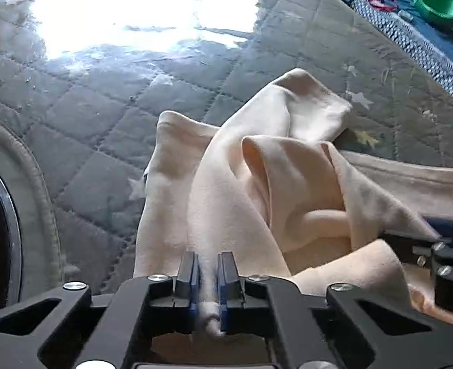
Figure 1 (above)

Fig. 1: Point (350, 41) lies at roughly 43.9 centimetres from the camera.
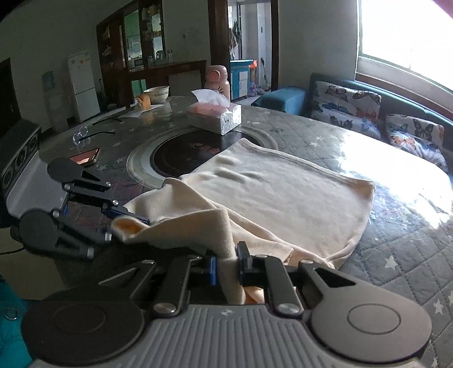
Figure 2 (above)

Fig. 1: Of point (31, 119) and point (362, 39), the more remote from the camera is point (362, 39).
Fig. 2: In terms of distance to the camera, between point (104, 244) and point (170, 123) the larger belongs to point (170, 123).
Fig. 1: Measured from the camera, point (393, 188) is 27.8 centimetres away.
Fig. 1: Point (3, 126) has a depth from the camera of 24.8 centimetres.
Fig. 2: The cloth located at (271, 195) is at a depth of 29.5 centimetres.
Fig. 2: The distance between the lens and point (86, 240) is 17.3 centimetres.
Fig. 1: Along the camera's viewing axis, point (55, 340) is 6.9 centimetres out.
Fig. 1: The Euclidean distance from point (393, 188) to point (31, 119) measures 28.1 centimetres.
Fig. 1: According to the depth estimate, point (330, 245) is 22.4 centimetres from the camera.
